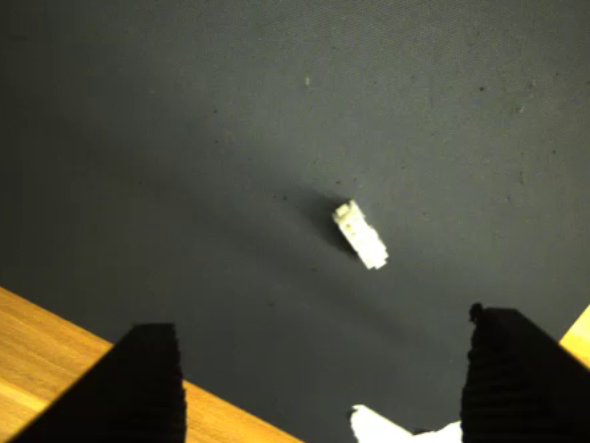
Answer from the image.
- Find the distance between the terminal at (361, 234) and the camera.
A: 148 millimetres
B: 270 millimetres
C: 81 millimetres
D: 492 millimetres
- B: 270 millimetres
- What distance separates the surface at (336, 143) from the camera?
A: 56 millimetres
B: 162 millimetres
C: 95 millimetres
D: 276 millimetres
- D: 276 millimetres
- Depth reading at the surface at (154, 135)?
A: 551 millimetres
B: 274 millimetres
C: 68 millimetres
D: 137 millimetres
- B: 274 millimetres
